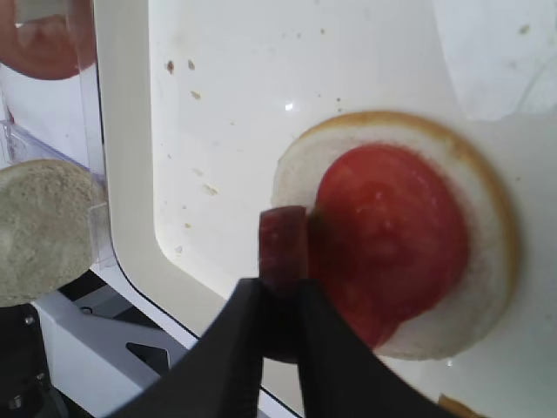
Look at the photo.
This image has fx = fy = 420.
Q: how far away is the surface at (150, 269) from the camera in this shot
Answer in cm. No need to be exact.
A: 26 cm.
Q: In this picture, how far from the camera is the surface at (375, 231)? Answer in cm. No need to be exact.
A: 14 cm.
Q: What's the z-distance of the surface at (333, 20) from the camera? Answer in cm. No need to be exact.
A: 15 cm.
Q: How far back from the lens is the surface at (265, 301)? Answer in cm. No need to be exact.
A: 11 cm.
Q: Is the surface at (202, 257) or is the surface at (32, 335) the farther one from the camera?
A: The surface at (32, 335).
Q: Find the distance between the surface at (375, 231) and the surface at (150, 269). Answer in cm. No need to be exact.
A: 17 cm.
